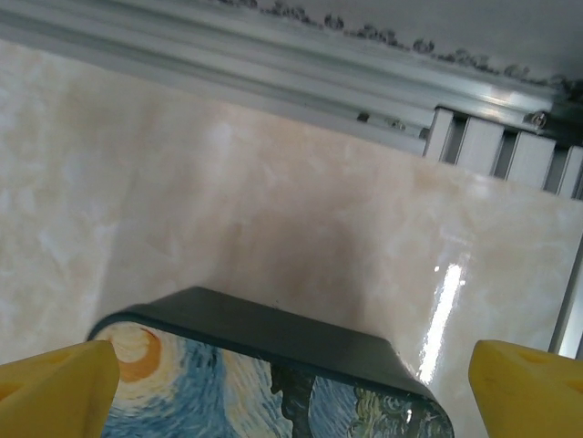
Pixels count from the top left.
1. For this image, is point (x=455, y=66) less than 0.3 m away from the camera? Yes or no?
Yes.
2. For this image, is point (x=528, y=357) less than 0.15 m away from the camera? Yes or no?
Yes.
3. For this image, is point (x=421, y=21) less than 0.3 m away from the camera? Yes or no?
Yes.
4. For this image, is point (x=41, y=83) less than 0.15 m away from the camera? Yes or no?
No.
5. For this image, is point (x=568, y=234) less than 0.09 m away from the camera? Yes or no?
No.
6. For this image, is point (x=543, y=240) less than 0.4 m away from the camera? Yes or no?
Yes.
